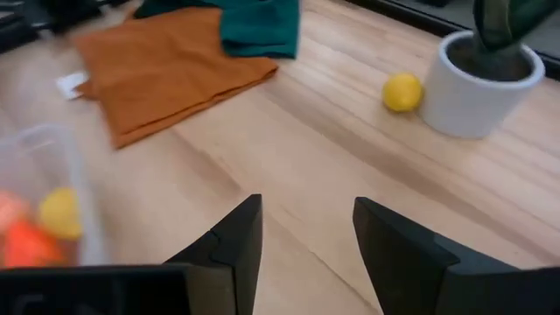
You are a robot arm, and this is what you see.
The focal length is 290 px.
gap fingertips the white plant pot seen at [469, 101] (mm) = 262
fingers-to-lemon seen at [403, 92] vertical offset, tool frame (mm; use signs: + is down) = -16
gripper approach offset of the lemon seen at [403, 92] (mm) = 229
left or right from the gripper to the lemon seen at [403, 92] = right
